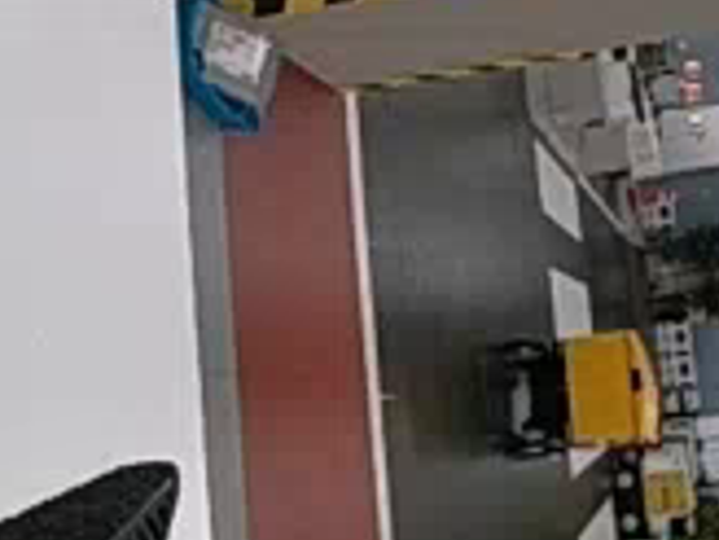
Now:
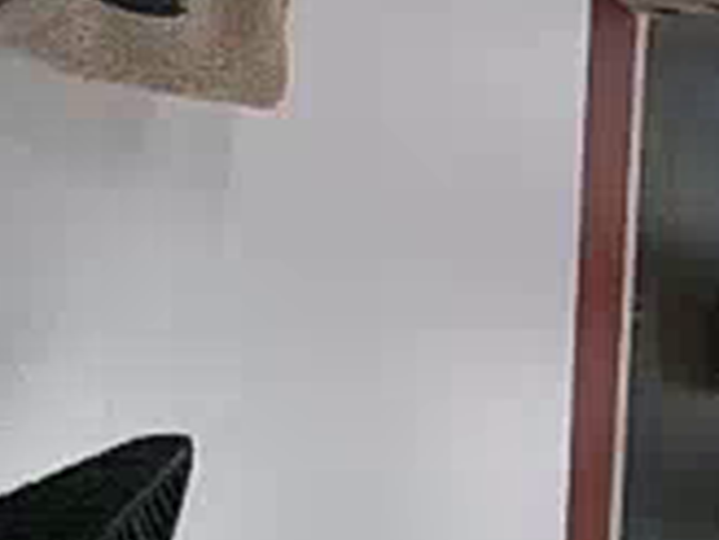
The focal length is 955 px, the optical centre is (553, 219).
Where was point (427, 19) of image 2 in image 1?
out of view
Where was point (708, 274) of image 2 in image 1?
[457, 340]
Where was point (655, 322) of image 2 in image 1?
[407, 399]
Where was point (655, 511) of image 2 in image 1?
out of view
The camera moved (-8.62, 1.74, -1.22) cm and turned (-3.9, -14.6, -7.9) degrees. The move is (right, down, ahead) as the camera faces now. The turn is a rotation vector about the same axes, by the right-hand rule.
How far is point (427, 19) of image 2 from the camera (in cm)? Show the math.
Same point in image 1: out of view, so can't triangulate
Estimated depth ~ 44.8 cm
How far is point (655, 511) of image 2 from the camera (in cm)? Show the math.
Same point in image 1: out of view, so can't triangulate
Estimated depth ~ 355.2 cm
